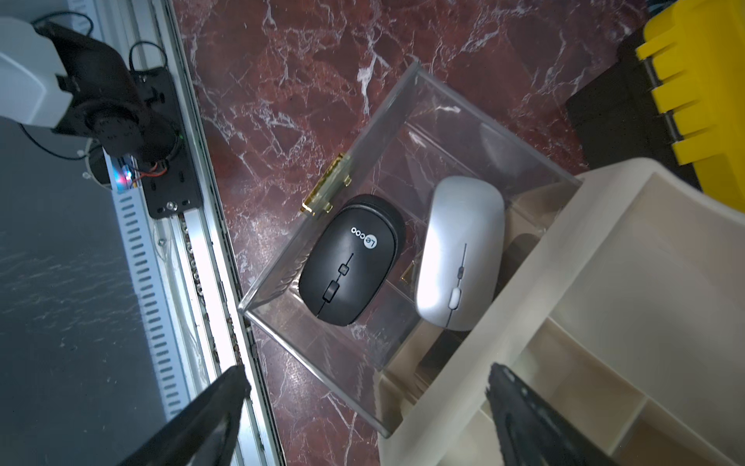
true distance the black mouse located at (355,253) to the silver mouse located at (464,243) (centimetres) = 8
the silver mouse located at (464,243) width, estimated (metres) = 0.06
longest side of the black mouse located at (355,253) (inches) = 4
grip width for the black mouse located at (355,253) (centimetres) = 6
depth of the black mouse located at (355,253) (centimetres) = 19
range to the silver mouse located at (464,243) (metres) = 0.19
